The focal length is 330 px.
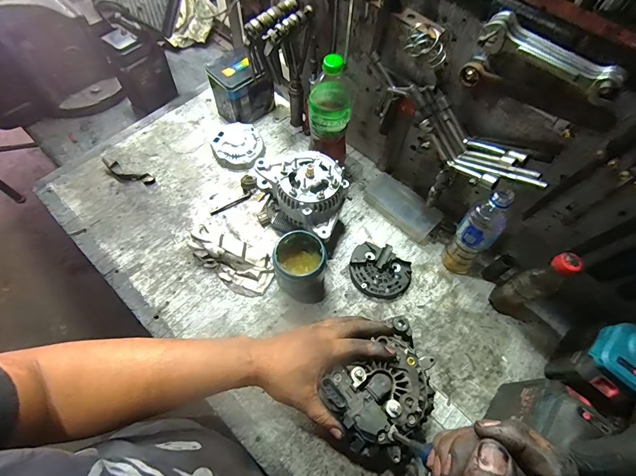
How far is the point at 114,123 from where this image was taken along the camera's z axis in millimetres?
826

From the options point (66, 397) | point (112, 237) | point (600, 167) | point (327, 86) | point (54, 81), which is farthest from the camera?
point (54, 81)

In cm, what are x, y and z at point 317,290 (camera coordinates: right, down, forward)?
(0.0, 10.0, 62.1)

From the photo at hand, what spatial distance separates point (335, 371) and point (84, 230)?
1.908ft

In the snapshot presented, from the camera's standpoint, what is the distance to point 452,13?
433 millimetres

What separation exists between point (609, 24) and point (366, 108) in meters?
0.399

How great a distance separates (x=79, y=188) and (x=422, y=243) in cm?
73.6

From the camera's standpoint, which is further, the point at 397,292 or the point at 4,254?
the point at 4,254

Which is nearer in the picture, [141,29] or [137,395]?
[137,395]

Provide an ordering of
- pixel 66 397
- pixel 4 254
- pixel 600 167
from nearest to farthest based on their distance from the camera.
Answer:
pixel 66 397, pixel 600 167, pixel 4 254

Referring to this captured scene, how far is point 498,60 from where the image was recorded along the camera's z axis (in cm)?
42.9

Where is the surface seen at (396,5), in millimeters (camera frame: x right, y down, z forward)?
(112, -332, 466)

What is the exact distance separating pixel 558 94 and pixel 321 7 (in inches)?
15.83

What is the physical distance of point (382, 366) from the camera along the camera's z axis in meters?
0.409

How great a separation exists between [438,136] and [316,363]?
0.370m

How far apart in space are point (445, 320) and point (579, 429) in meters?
0.249

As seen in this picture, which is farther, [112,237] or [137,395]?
[112,237]

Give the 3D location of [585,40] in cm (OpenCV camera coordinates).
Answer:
(29.3, -21.6, 35.8)

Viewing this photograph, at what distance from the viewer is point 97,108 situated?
82.2cm

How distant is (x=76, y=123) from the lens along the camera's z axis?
0.808 m

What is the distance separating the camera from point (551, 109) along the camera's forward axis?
1.421 feet

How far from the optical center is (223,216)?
2.280 ft

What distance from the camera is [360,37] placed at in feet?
1.855
